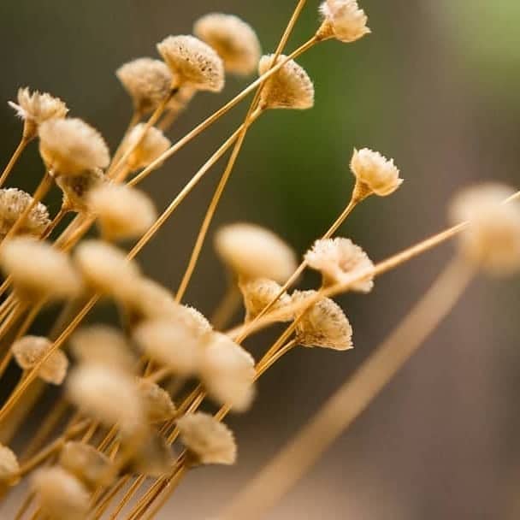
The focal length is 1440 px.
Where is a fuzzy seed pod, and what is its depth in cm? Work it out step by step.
Pixel: (255, 252)
Opposite edges: (215, 236), (295, 269)
Apparent size = sqrt((295 - 215)**2 + (269 - 236)**2) = 87 px
Actual size ~ 1.0 cm
Distance = focal length * actual size / apparent size = 1440 * 1.0 / 87 = 16.6 cm
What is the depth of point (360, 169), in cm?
20.6
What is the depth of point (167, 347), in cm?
15.0
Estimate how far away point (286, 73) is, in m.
0.205
